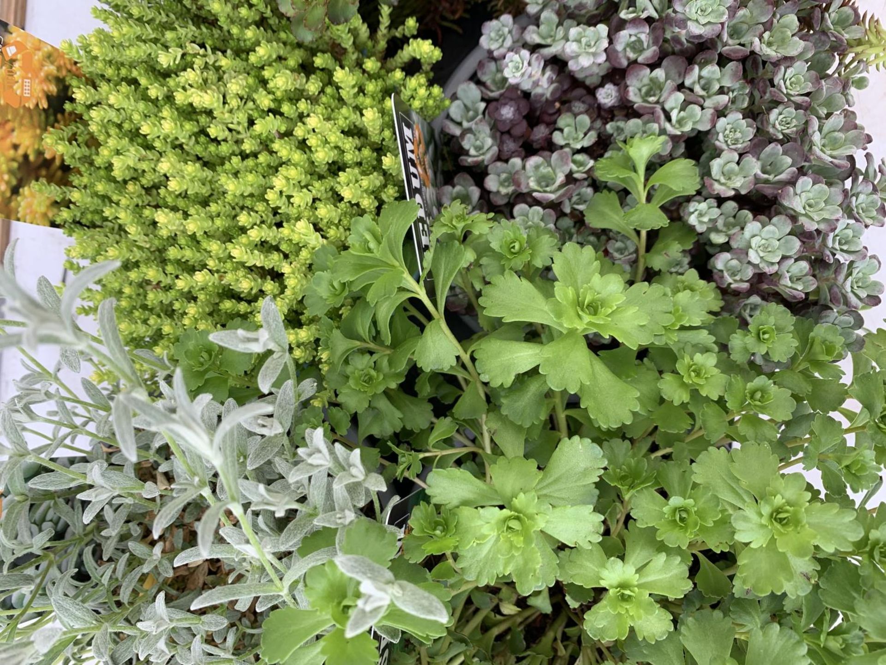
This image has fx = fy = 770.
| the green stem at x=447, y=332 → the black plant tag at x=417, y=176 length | 71 mm |
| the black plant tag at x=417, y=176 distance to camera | 307 mm |
